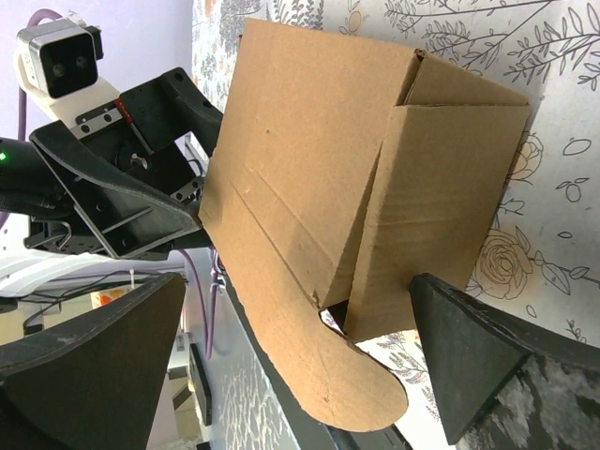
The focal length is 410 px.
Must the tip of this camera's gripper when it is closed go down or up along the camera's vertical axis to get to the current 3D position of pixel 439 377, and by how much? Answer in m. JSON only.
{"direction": "down", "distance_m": 0.025}

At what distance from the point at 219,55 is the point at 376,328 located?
458mm

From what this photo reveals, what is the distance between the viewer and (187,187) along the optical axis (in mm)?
346

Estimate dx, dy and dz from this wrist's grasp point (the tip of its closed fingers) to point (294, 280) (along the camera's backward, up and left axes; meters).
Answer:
(-0.017, -0.003, 0.001)

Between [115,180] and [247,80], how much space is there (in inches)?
4.17

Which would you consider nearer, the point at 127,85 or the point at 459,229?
the point at 459,229

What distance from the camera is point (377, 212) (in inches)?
5.07

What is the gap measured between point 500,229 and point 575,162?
3.5 centimetres

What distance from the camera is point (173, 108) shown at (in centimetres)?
33.9

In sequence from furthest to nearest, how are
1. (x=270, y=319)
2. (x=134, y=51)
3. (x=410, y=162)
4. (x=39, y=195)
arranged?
(x=134, y=51) > (x=39, y=195) > (x=270, y=319) > (x=410, y=162)

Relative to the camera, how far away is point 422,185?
0.130 m

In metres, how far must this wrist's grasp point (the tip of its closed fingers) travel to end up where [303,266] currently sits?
0.012

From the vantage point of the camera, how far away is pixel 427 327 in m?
0.131

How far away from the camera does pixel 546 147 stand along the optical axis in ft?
0.435

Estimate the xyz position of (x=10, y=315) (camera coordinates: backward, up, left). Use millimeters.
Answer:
(-757, -171, 548)

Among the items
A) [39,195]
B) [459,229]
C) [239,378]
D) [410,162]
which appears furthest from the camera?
[239,378]

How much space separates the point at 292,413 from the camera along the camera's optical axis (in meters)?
0.346

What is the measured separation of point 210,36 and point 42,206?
0.324 meters

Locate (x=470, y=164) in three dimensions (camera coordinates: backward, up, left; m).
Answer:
(-0.134, 0.020, -0.056)

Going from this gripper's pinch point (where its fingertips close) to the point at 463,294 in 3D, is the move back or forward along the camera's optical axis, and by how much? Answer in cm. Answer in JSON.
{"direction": "back", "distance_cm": 3.4}

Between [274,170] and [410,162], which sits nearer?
[410,162]

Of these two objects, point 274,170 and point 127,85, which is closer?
point 274,170

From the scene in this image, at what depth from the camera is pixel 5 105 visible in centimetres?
64.3

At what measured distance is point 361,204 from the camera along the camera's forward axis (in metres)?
0.132

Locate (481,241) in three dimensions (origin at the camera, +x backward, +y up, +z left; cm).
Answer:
(-15.6, -0.6, -7.0)

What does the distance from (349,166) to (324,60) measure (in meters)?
0.049

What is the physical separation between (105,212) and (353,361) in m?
0.214
